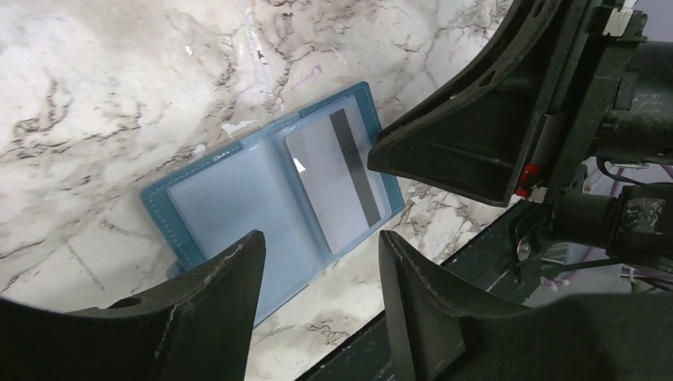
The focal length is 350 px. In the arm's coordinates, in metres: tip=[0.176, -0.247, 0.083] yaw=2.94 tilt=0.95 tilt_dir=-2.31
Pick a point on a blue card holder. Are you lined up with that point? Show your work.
Blue card holder: pixel (286, 184)
Where the gripper would land, going straight down: (263, 218)
Error right in the picture: about 0.014 m
Error up in the picture: about 0.019 m
Picture right, in the arm's axes = (cos(yaw), sin(yaw)) = (cos(2.94), sin(2.94)) = (-0.980, 0.200)
Picture up, in the arm's axes = (-sin(yaw), cos(yaw)) = (-0.200, -0.980)
Move = error right * picture right + error up * picture up = 0.014 * (-0.980, 0.200) + 0.019 * (-0.200, -0.980) = (-0.018, -0.016) m
New position = tip + move = (0.176, -0.247) + (-0.018, -0.016) = (0.158, -0.263) m
Length of the move = sqrt((-0.018)^2 + (-0.016)^2) = 0.024 m
Lined up (within 0.02 m)? 0.024 >= 0.02, so no
